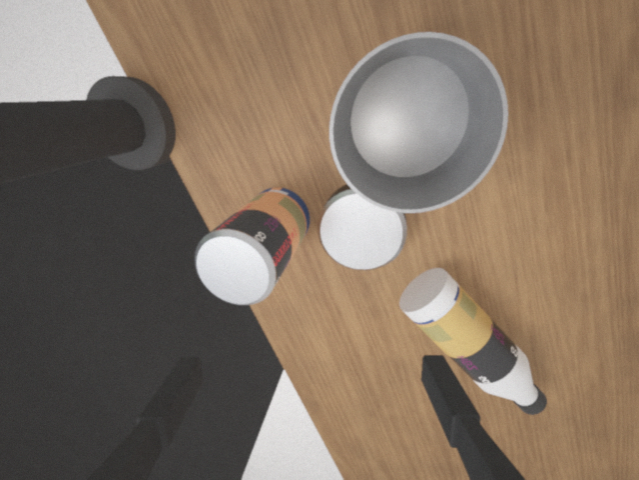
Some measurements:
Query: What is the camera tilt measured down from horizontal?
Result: 63°
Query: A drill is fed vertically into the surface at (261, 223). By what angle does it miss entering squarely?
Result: 90°
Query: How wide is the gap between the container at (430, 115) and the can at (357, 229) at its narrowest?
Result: 0.8 centimetres
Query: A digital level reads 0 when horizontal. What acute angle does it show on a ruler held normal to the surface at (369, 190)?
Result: 1°
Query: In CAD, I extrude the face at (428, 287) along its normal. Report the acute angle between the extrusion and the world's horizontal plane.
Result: 0°
